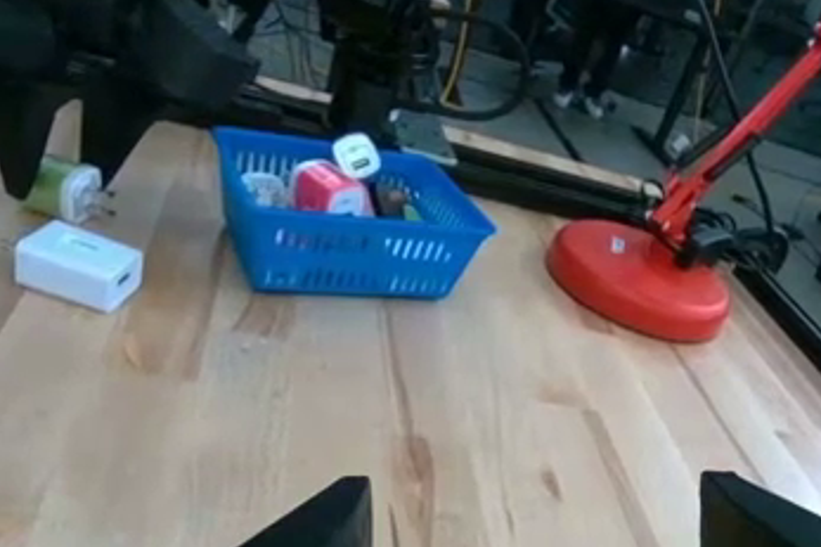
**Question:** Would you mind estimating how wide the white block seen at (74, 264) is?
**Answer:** 3.6 cm.

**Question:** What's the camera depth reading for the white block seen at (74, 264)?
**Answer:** 36.7 cm.

